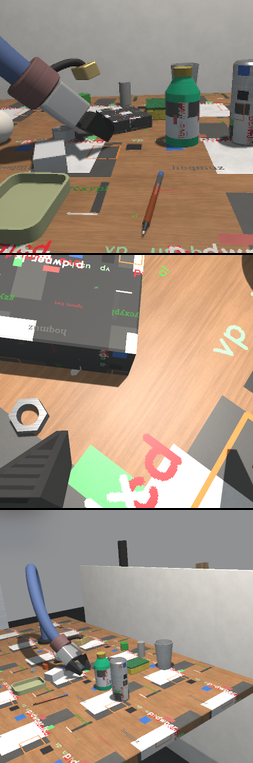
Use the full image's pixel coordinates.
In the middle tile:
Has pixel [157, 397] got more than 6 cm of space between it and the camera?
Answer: Yes.
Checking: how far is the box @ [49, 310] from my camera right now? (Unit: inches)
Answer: About 3.7 in.
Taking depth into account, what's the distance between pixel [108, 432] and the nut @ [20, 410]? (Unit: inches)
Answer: About 1.5 in.
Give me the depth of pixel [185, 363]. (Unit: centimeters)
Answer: About 12.4 cm.
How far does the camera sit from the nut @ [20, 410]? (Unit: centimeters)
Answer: About 10.5 cm.
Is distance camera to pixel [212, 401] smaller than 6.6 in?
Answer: Yes.
